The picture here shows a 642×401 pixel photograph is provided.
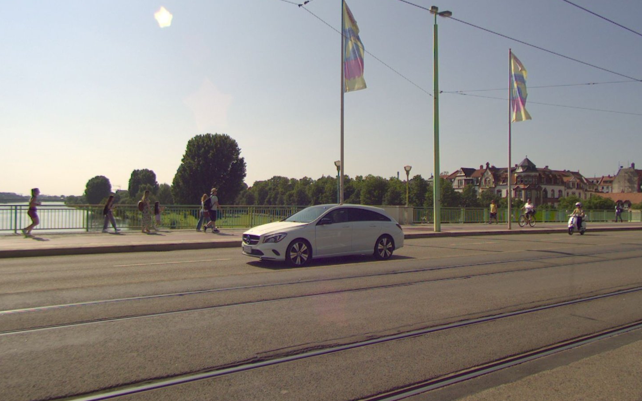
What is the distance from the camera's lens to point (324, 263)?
30.6ft

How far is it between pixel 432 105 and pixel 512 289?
16.5 m

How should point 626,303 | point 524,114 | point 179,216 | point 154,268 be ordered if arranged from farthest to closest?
point 524,114 > point 179,216 > point 154,268 > point 626,303

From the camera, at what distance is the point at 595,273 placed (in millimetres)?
8952

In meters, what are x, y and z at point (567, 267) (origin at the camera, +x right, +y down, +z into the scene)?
(5.16, 1.35, 9.67)

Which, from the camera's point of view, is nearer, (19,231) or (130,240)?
(130,240)

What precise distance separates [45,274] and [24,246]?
446 centimetres

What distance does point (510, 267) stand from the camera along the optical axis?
9.42m

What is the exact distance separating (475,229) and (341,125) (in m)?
9.51

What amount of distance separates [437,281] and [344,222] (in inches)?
151

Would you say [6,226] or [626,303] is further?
[6,226]

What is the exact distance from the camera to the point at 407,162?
27.4m

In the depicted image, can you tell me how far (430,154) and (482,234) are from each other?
4.51m

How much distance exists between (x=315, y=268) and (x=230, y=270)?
5.48ft

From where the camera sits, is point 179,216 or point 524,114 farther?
point 524,114

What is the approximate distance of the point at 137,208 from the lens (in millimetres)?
17135

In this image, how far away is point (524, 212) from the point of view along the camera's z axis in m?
29.5

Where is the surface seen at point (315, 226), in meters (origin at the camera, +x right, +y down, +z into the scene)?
(-0.15, 0.60, 10.63)

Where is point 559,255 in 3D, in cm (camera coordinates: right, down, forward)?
(606, 136, 1172)

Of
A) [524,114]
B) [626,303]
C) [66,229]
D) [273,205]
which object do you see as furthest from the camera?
[524,114]

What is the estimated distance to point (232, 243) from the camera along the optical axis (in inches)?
600

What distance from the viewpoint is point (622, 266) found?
32.7ft

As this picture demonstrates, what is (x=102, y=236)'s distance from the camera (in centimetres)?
1431
